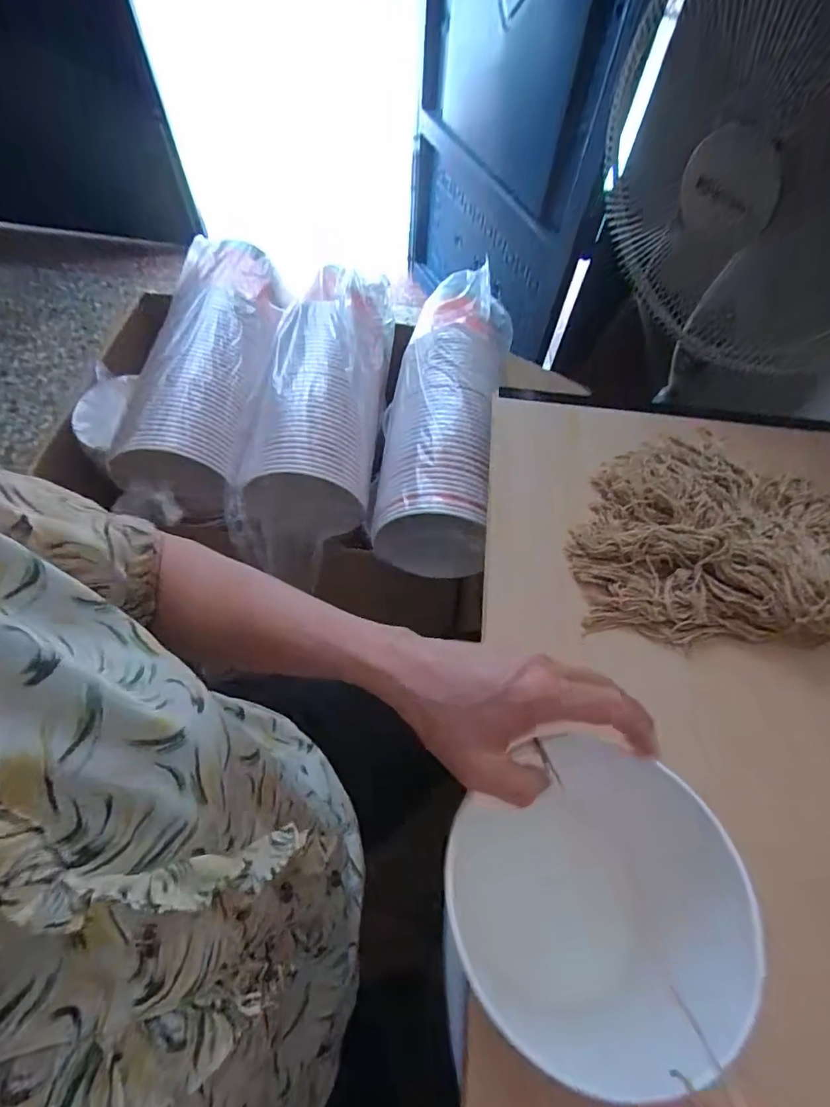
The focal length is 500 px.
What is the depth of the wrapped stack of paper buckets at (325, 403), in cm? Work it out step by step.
Opposite edges: (340, 268), (294, 538)
Real size: about 40.5 cm
Apparent size = sqrt((340 - 294)^2 + (538 - 268)^2) = 274 px
Depth = focal length * real size / apparent size = 500 * 40.5 / 274 = 73.9 cm
